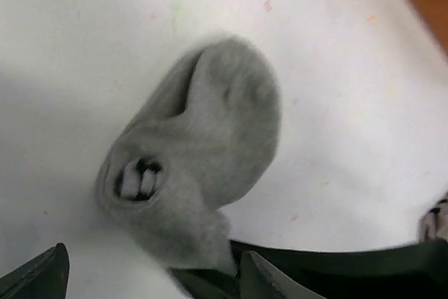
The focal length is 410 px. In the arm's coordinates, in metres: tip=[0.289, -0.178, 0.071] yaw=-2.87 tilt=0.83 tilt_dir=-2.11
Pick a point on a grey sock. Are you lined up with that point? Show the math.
Grey sock: pixel (199, 143)
Going straight down, the gripper lands at: (79, 213)
Error right in the image ≈ 0.060 m
Error up in the image ≈ 0.030 m
Image right, in the arm's axes = (cos(yaw), sin(yaw)) = (cos(-2.87), sin(-2.87)) = (-0.963, -0.268)
Image up, in the arm's axes = (-sin(yaw), cos(yaw)) = (0.268, -0.963)
Move = error right * image right + error up * image up = 0.060 * (-0.963, -0.268) + 0.030 * (0.268, -0.963) = (-0.050, -0.045) m
Goal = tip + move = (0.289, -0.178) + (-0.050, -0.045) = (0.239, -0.223) m
Length of the move = sqrt((-0.050)^2 + (-0.045)^2) = 0.067 m
Lined up (within 0.02 m)? 0.067 >= 0.02, so no
